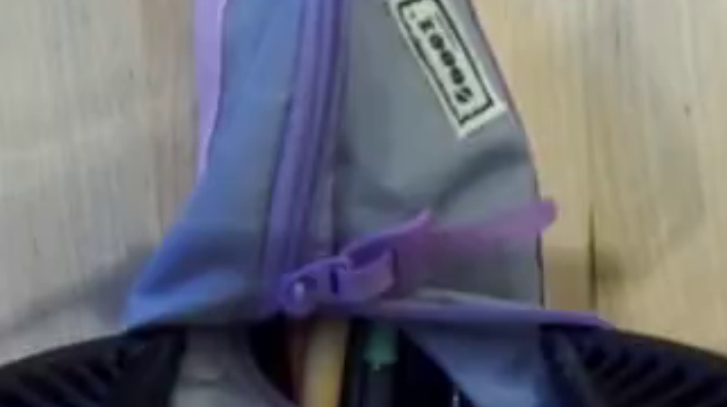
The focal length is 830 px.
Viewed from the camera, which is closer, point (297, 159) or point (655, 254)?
point (297, 159)

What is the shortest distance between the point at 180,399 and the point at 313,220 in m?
0.05

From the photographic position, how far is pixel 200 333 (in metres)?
0.19

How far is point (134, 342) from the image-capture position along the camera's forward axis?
0.18 meters

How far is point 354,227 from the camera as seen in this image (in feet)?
0.65

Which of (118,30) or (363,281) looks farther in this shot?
(118,30)

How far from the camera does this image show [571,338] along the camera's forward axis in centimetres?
18.8

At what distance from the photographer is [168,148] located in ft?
0.84

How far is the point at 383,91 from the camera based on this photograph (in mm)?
201

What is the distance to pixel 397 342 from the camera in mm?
201

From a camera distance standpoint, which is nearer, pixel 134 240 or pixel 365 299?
pixel 365 299

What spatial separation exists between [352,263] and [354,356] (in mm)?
23

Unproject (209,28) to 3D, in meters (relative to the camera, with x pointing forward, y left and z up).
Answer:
(0.241, 0.044, 0.050)

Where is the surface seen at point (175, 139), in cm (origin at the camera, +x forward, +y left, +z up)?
(25.7, 5.8, 2.0)

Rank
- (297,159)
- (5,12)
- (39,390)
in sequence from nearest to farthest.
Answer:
1. (39,390)
2. (297,159)
3. (5,12)

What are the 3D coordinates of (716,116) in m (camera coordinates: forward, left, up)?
(0.274, -0.115, 0.028)

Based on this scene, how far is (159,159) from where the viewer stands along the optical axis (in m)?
0.26

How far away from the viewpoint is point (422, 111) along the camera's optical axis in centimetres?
20.3

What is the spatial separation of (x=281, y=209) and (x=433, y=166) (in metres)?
0.04

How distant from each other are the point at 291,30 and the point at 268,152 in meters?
0.03

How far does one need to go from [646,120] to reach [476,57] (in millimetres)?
81

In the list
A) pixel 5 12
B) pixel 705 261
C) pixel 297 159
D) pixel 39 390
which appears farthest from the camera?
pixel 705 261

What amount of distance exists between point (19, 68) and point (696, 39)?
0.21 meters
